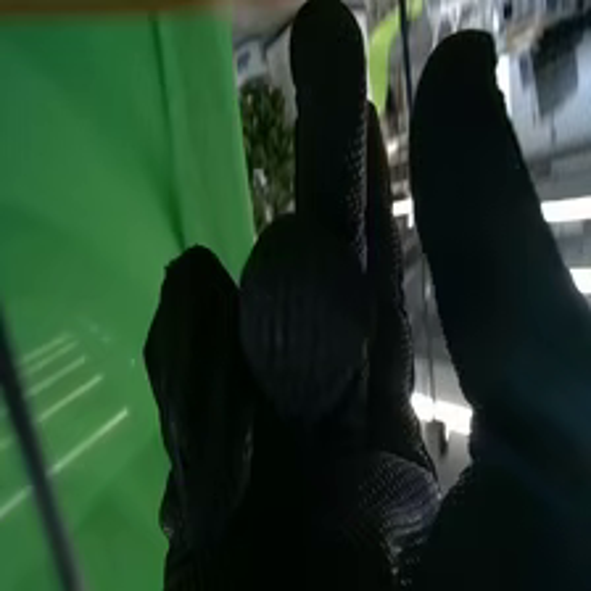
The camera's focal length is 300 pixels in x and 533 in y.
Input: What's the range from the camera to the hanging green cloth near column 93, row 199?
Output: Roughly 102.0 centimeters from the viewpoint.
Input: what depth is the point at column 156, row 230 at
Output: 118.2 centimeters.
Input: Depth ordering question: the point at column 114, row 478 in front of the point at column 17, row 114 relative to the camera?
Output: no
Input: What's nearer the camera in this picture, the point at column 38, row 352 or the point at column 125, row 288?
Output: The point at column 38, row 352 is in front.
Input: Roughly how far is the hanging green cloth near column 93, row 199 from the point at column 114, row 478 in the actual scene?
Output: Somewhere around 56.3 centimeters.
